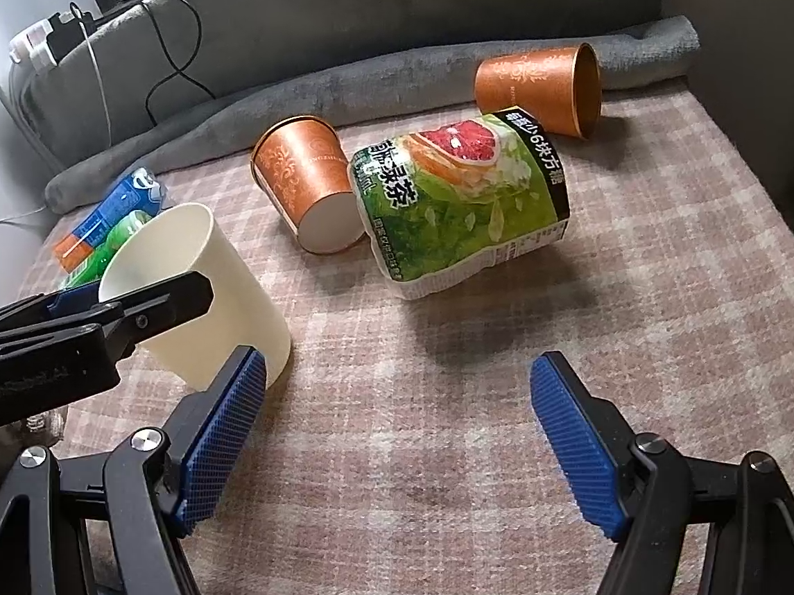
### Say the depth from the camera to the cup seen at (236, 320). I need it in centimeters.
18.8

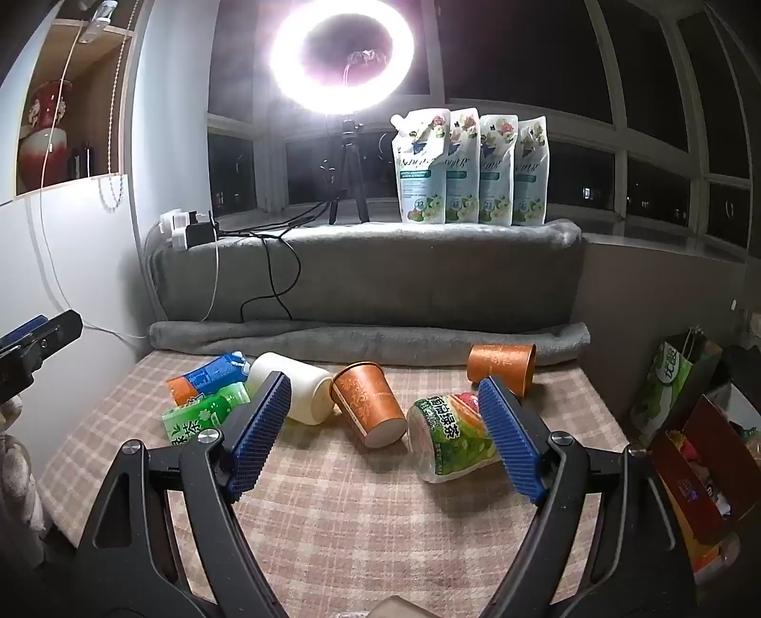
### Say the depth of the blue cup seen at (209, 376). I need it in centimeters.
31.8

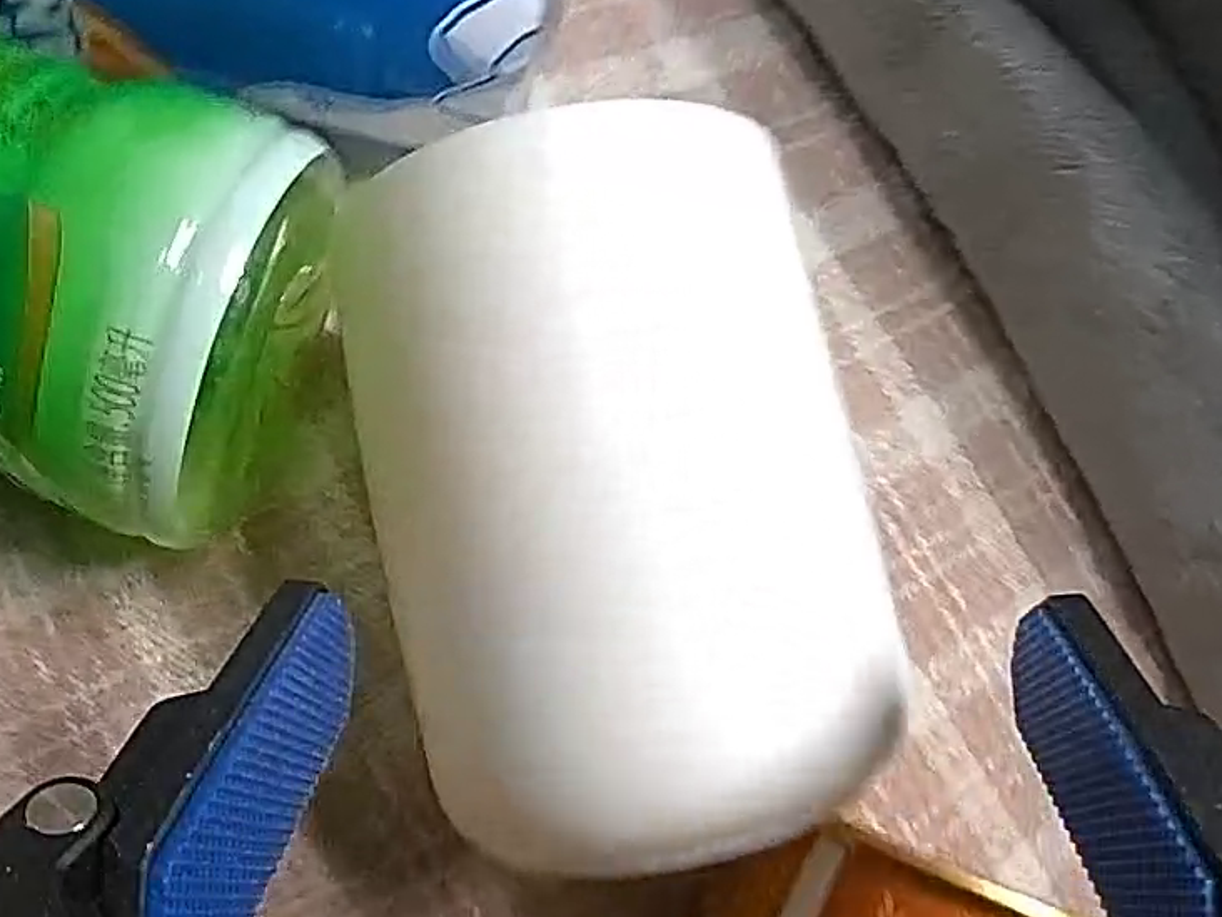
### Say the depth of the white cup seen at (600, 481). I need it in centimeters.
11.8

